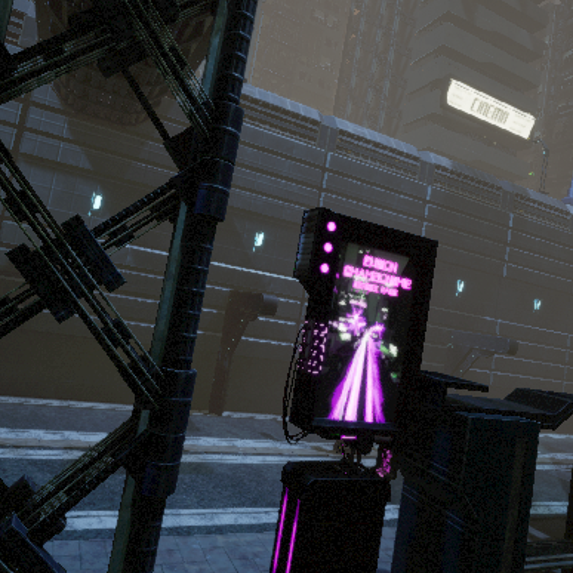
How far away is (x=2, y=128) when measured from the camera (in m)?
15.7

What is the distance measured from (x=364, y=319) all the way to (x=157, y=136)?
45.4ft

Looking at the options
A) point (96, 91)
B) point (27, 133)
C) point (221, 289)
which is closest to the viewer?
point (96, 91)

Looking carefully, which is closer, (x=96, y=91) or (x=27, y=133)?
(x=96, y=91)

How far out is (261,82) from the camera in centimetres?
6000

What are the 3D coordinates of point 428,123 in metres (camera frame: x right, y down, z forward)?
(12.21, -14.12, 40.42)

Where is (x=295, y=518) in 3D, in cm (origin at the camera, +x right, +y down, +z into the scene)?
(12, 329, 693)

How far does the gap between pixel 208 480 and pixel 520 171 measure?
42.1 metres

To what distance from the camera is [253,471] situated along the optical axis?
1333 centimetres

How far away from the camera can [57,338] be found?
55.5 ft

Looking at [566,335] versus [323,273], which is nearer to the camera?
[323,273]

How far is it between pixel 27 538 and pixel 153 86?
1196cm

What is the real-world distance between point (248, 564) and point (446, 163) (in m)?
22.3

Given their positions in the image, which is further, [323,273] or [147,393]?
[323,273]

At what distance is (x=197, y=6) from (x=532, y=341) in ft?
89.1

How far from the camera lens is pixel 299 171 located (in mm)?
20706

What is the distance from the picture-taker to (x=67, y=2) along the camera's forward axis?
385 inches

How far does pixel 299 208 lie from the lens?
20758mm

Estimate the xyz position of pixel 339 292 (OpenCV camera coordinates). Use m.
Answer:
(0.80, 0.07, 7.16)

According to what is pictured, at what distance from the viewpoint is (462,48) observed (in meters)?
40.1

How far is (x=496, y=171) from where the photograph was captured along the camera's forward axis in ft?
142

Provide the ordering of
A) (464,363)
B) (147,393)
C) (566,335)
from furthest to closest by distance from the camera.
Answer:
1. (566,335)
2. (464,363)
3. (147,393)

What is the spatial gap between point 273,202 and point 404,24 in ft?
114
